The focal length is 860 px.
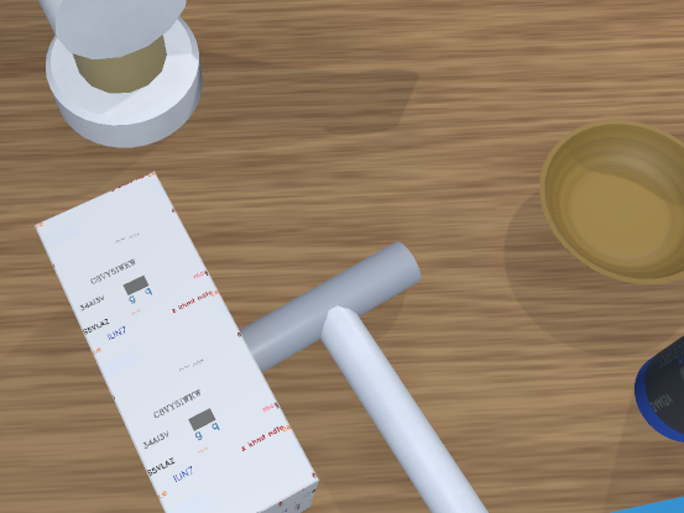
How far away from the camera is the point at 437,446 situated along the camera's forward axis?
17.82 inches

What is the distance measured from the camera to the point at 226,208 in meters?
0.523

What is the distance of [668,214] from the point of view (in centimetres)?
53.8

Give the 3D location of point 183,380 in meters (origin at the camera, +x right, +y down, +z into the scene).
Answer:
(-0.070, 0.055, 0.379)

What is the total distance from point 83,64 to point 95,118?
0.032 meters

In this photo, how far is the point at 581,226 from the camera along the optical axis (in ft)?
1.742

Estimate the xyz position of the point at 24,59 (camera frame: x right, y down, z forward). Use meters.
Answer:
(-0.210, -0.130, 0.553)

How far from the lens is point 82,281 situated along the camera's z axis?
39.3cm

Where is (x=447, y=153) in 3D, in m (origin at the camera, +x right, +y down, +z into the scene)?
(0.066, -0.065, 0.548)

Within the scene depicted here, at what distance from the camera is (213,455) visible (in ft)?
1.207

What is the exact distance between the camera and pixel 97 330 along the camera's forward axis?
385 millimetres

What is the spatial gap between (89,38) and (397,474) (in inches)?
11.04

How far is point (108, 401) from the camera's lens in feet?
1.551

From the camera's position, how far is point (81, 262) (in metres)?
0.397

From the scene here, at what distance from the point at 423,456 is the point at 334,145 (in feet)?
0.667
